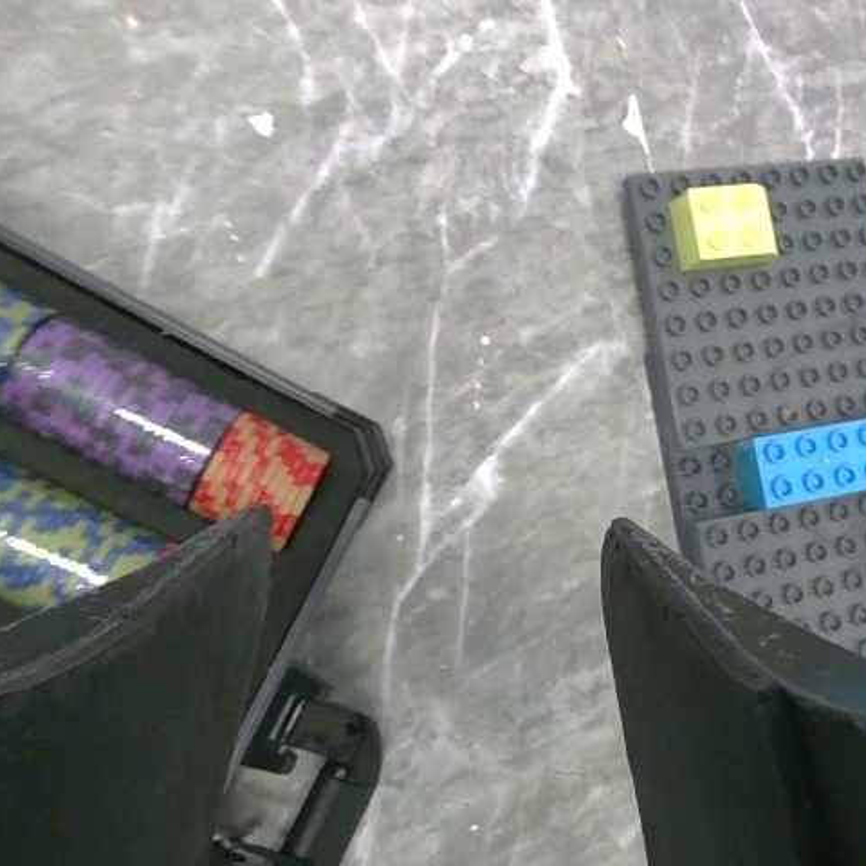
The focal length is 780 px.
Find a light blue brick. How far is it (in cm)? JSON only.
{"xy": [810, 464], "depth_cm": 34.7}
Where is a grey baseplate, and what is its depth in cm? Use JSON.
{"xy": [774, 356], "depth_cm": 35.8}
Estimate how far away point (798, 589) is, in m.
0.346
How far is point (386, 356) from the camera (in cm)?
34.0
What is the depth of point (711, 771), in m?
0.083
